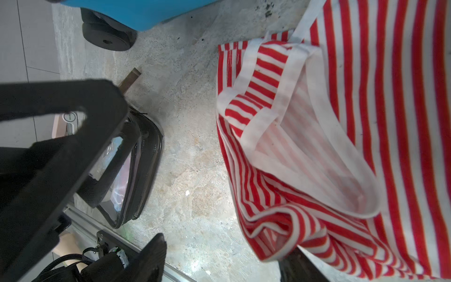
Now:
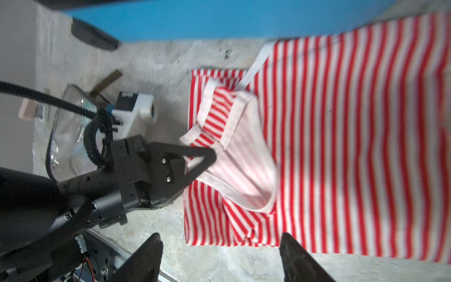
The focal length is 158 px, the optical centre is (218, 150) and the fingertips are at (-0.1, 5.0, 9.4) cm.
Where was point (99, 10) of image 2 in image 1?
out of view
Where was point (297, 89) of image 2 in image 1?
[386, 31]
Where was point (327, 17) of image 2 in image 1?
out of view
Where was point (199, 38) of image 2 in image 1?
[226, 3]
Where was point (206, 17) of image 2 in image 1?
out of view
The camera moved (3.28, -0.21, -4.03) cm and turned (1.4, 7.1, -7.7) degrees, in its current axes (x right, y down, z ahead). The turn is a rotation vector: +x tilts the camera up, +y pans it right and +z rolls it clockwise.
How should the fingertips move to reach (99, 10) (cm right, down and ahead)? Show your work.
In image 1: out of view, so can't triangulate
Depth: about 17.6 cm
Right of the camera: about -13.1 cm
Down from the camera: about -14.7 cm
From the fingertips = (right, down, depth) - fingertips = (-13.1, -14.7, 17.6) - (-0.1, 5.0, 9.4) = (-13.0, -19.7, 8.2) cm
If I closed now, would that point be between the fingertips? no
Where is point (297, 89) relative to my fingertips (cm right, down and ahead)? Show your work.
In image 1: (386, 31)
Lens distortion: small
Without the rotation = (386, 31) rotated by (-1.4, -7.1, 7.7) degrees = (359, 69)
Parallax in x = 359 - 297 = 62 px
Pixels from centre = 359 - 218 = 141 px
Depth = (focal length * move right - pixels from centre * move ahead) / parallax = (158 * 3.28 - 141 * (-4.03)) / 62 = (518.24 - (-568.23)) / 62 = 1086.47 / 62 = 17.5 cm
Right of the camera: about 8.8 cm
Down from the camera: about -6.4 cm
From the fingertips = (right, down, depth) - fingertips = (8.8, -6.4, 17.5) - (-0.1, 5.0, 9.4) = (8.9, -11.4, 8.1) cm
If I closed now, would that point be between the fingertips? no
